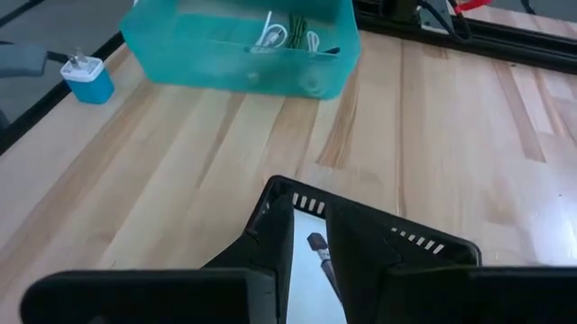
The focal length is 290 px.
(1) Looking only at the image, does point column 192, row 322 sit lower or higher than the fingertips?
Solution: In the image, point column 192, row 322 appears lower than the fingertips.
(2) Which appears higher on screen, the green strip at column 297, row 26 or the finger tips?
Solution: The green strip at column 297, row 26 is higher in the image.
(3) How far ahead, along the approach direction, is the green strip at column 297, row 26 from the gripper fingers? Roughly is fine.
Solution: 15 in more.
